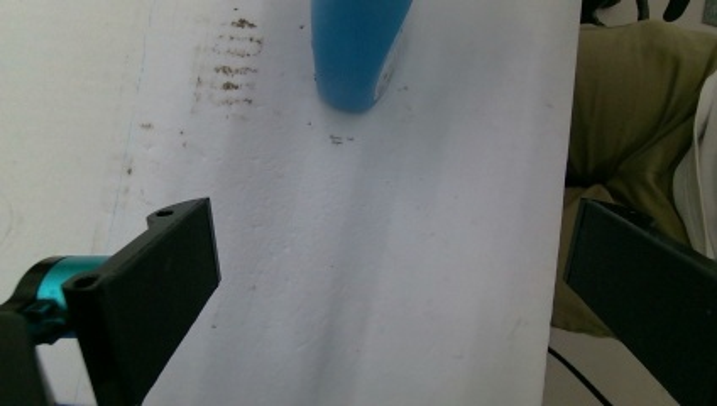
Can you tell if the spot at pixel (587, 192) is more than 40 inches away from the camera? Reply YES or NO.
NO
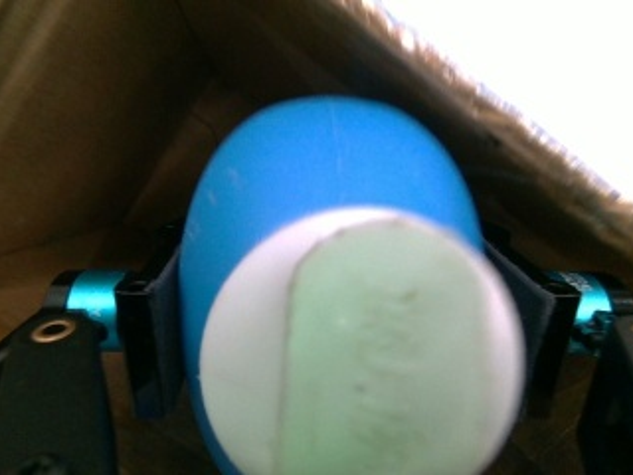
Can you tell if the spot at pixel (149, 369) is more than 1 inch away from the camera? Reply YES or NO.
YES
